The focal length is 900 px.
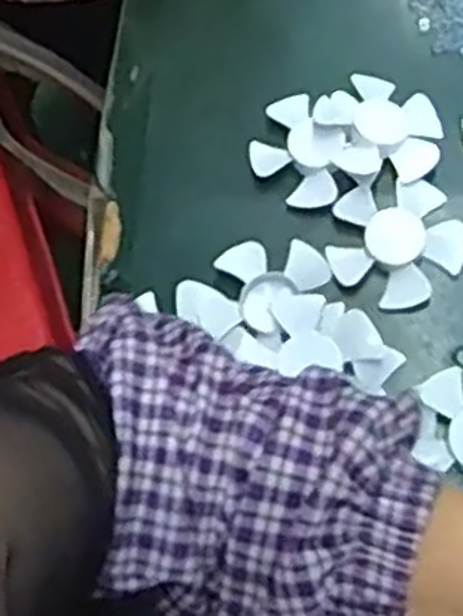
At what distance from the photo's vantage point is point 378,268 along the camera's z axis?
469 millimetres

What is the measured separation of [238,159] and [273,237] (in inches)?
2.07

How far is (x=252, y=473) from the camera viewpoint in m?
0.33

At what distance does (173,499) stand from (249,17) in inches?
12.35

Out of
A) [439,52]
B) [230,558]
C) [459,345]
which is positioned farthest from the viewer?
[439,52]

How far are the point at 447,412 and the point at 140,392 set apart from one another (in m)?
0.15

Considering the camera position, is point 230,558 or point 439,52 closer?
point 230,558

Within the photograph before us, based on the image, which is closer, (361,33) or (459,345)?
(459,345)

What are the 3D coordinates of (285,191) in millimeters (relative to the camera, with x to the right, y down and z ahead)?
(29, -64, 486)

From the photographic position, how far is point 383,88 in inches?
19.44

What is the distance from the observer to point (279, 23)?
532 millimetres

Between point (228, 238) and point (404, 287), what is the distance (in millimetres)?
96

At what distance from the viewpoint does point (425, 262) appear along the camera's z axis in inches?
18.29

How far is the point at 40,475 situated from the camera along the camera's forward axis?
305 millimetres

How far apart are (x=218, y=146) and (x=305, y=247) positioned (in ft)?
0.27

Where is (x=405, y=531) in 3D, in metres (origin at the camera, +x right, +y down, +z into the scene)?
(0.061, 0.078, 0.320)

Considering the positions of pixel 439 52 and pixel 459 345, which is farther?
pixel 439 52

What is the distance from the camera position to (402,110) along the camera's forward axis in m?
0.48

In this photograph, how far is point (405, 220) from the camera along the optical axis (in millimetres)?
462

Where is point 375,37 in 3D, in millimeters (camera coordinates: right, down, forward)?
(84, -158, 511)

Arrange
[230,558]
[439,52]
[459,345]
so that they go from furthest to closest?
[439,52] → [459,345] → [230,558]

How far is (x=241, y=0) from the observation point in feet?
1.79

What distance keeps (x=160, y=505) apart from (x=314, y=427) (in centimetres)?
6.4
